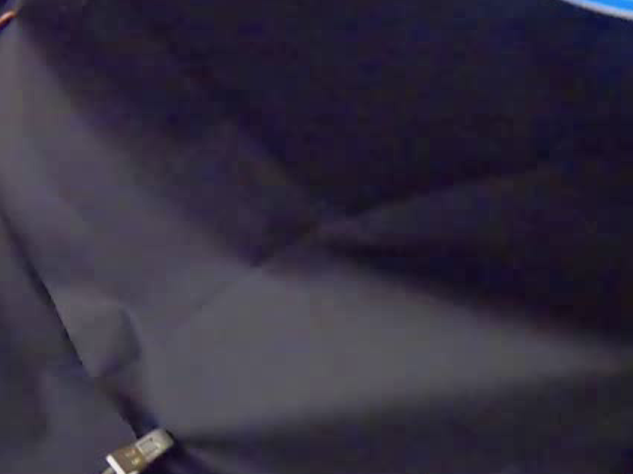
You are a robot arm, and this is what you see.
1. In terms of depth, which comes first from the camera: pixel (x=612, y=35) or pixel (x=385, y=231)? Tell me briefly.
Looking at pixel (x=612, y=35) and pixel (x=385, y=231), the camera sits closer to pixel (x=612, y=35).
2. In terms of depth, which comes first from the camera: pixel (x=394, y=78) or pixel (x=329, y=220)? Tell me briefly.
Looking at pixel (x=394, y=78) and pixel (x=329, y=220), the camera sits closer to pixel (x=394, y=78).
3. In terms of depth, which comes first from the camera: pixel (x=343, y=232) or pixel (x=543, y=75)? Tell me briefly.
Looking at pixel (x=343, y=232) and pixel (x=543, y=75), the camera sits closer to pixel (x=543, y=75).
